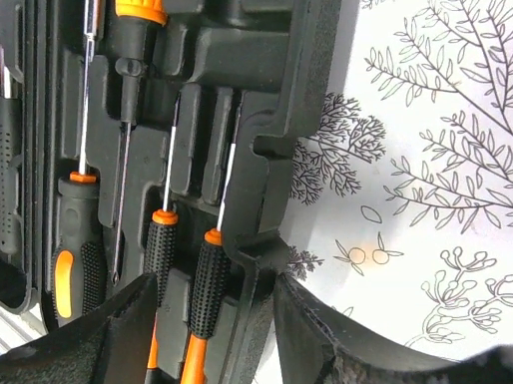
Would telling the robot to swing its gripper rightward in the camera frame send it away from it or toward it, with respect to the screwdriver at [79, 264]? -> away from it
Where should a highlight box go to cover the screwdriver at [79, 264], left or right? -> left
